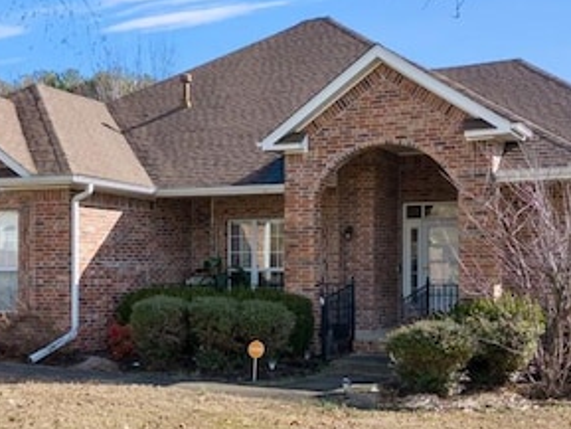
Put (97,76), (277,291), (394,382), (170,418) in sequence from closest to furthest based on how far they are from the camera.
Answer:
(170,418) < (394,382) < (277,291) < (97,76)

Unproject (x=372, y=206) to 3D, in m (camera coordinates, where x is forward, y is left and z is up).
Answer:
(18.43, -1.70, 0.15)

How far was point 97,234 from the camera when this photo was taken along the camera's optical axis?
56.8 feet

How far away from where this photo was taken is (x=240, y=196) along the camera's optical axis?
19151 mm

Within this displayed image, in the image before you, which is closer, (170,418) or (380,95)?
(170,418)

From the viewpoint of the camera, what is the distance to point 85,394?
39.8ft

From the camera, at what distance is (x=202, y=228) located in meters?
19.7

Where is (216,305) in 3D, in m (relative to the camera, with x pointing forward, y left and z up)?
(15.04, 1.12, -1.47)

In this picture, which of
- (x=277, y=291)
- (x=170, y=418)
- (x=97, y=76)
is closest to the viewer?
(x=170, y=418)

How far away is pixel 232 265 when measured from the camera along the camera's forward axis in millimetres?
19275

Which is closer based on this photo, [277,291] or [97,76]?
[277,291]

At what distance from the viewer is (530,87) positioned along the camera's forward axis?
20.5 metres

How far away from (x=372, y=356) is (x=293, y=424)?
20.0ft

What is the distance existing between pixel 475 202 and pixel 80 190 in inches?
274

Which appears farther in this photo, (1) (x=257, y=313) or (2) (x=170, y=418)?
(1) (x=257, y=313)

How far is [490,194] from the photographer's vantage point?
48.8ft

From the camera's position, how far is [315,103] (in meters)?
15.9

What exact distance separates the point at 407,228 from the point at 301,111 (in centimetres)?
439

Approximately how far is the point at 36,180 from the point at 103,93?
2654 cm

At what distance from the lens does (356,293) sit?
18320 mm

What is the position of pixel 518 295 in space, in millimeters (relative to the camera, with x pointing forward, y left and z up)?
(14250, -3539, -1236)

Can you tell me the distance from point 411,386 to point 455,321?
46.0 inches

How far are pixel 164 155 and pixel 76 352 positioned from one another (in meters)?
5.09
